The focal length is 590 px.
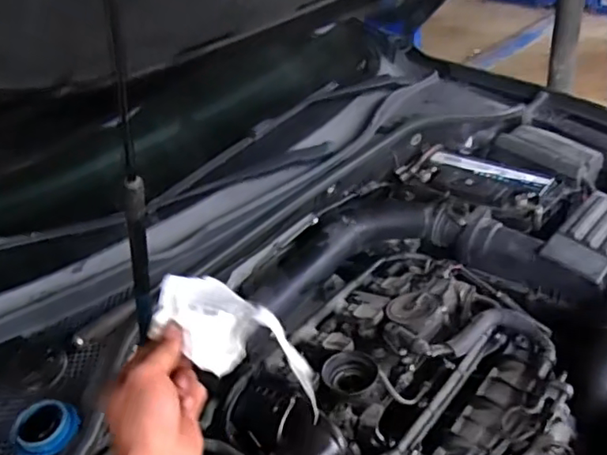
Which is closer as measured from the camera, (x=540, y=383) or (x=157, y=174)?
(x=540, y=383)

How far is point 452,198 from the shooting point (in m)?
1.12

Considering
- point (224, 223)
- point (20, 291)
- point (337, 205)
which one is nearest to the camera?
point (20, 291)

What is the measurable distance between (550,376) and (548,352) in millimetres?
71

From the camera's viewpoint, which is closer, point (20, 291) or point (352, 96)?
point (20, 291)

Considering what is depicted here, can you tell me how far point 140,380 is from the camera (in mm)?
438

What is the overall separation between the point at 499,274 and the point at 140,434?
0.82m

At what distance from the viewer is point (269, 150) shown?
1.18m

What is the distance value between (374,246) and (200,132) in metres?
0.42

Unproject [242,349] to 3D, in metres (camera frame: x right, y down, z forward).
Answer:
(-0.049, 0.098, 0.475)

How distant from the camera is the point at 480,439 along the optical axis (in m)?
0.79

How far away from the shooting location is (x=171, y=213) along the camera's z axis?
102.7cm

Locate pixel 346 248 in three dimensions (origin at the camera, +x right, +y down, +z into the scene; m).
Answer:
(0.082, 0.040, 1.122)

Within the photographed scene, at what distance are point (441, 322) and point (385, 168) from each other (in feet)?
1.52

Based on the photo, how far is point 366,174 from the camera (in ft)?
4.34

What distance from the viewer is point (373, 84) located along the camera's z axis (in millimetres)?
1385

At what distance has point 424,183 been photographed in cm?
126.5

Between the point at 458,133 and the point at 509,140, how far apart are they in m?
0.12

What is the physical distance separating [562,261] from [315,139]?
541 mm

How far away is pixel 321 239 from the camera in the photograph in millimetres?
1090

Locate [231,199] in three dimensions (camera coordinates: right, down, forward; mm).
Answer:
(-135, -52, 1101)

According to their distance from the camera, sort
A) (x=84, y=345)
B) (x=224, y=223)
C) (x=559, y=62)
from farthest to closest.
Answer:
1. (x=559, y=62)
2. (x=224, y=223)
3. (x=84, y=345)
